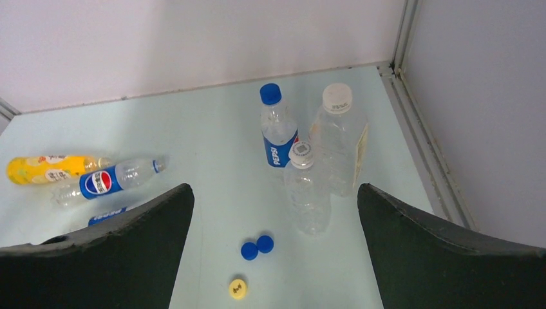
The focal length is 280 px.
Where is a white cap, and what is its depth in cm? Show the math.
Location: (336, 94)
Opposite edges: (322, 98), (352, 98)
Size in pixels = 352 - 322 = 30 px
True size ~ 3.9 cm
Depth = focal length * true size / size in pixels = 280 * 3.9 / 30 = 36.4 cm
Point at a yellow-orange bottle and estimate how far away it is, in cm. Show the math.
Location: (46, 168)
Opposite edges: (57, 155), (59, 179)
Size in pixels = sqrt((59 - 57)**2 + (179 - 155)**2) = 24 px
True size ~ 5.4 cm
Depth = focal length * true size / size in pixels = 280 * 5.4 / 24 = 63.0 cm
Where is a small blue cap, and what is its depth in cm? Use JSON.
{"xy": [264, 244], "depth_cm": 49.4}
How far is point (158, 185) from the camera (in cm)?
61.6
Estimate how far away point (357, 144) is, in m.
0.406
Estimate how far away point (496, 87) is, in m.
0.428
